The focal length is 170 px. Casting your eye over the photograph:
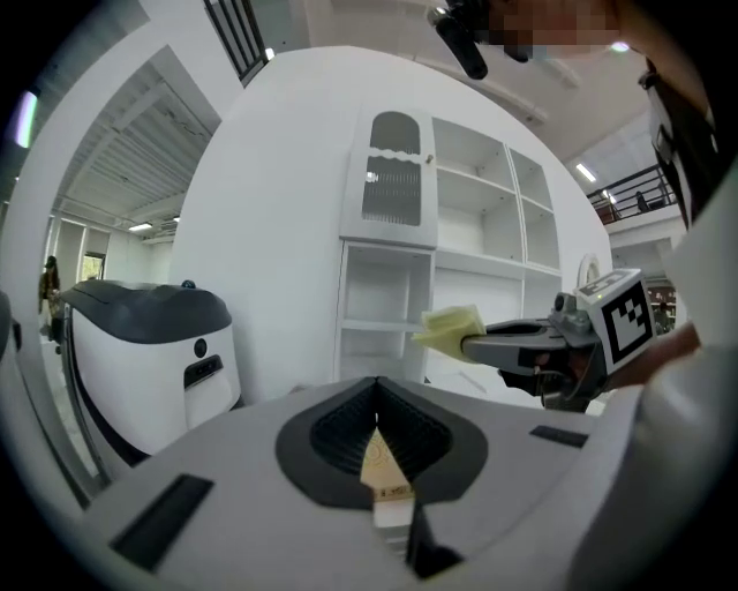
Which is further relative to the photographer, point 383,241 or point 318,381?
point 318,381

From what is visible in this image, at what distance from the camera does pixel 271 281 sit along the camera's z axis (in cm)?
73.7

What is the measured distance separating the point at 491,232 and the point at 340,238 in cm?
72.7

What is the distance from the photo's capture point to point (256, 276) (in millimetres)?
733

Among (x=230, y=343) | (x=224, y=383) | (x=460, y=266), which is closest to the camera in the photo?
(x=224, y=383)

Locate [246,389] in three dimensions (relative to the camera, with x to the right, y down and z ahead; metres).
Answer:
(-0.639, 0.489, 0.704)

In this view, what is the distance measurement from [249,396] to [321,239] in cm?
86.8

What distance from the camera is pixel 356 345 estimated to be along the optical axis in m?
0.734

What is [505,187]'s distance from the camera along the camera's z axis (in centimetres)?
60.3

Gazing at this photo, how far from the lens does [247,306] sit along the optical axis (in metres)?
0.726

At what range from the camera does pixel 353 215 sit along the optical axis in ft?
1.589

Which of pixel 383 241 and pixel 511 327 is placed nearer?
pixel 511 327

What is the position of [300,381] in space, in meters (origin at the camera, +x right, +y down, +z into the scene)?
(-0.333, 0.411, 0.726)

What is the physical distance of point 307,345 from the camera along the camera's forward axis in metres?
0.737

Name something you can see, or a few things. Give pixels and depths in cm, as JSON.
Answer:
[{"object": "cloth", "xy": [449, 329], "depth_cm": 17.8}]

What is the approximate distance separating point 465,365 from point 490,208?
0.785 metres

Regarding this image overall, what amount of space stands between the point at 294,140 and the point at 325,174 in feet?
1.140

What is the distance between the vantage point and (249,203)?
73.3 cm
